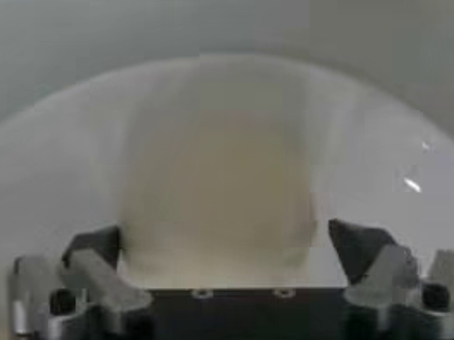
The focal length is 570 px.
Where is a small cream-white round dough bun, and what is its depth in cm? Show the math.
Position in the image: (220, 224)
Edge pixels: (122, 206), (311, 203)
Apparent size = √((311 - 122)² + (206 - 203)²) = 189 px
Actual size ≈ 7.9 cm
Distance = focal length · actual size / apparent size = 570 · 7.9 / 189 = 23.8 cm
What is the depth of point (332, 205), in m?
0.243
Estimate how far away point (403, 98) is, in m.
0.261
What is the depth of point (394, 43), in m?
0.261
